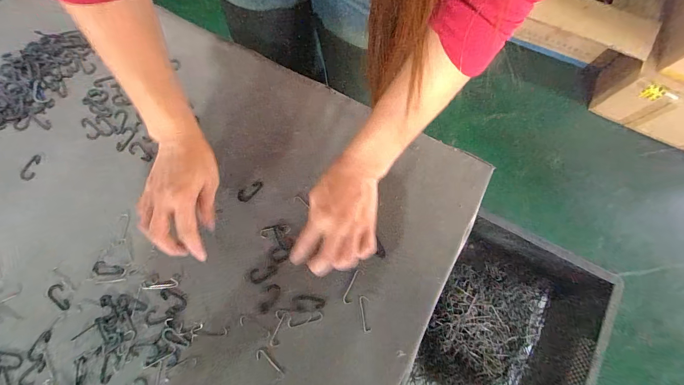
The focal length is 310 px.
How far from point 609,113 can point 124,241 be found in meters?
1.444

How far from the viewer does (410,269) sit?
38.9 cm

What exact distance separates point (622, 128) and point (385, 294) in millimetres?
1315

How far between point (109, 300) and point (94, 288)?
2.5 centimetres

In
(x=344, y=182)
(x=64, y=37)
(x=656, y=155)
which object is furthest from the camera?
(x=656, y=155)

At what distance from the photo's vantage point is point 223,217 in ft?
1.324

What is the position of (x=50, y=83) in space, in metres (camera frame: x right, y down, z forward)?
(-0.425, -0.159, 0.448)

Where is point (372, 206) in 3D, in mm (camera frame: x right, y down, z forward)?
(34, 15, 344)

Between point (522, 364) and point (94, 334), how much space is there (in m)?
0.633

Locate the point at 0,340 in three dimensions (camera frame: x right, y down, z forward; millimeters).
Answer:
(-414, 179, 373)

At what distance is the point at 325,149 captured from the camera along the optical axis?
1.401 ft

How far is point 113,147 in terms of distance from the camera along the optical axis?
430 millimetres

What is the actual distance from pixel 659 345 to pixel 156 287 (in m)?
1.572

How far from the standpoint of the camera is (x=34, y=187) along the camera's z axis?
0.422 m

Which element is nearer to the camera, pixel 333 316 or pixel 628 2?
pixel 333 316

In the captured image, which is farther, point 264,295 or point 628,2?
point 628,2

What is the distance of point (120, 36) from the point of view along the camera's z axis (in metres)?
0.270

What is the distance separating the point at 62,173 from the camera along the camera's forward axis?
0.427 meters

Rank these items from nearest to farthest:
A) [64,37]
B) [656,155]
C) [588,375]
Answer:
1. [588,375]
2. [64,37]
3. [656,155]

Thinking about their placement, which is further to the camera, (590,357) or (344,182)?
(590,357)

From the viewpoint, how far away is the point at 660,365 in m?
1.106

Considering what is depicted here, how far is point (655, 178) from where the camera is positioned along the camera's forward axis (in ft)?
3.691

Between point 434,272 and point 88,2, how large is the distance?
1.420ft
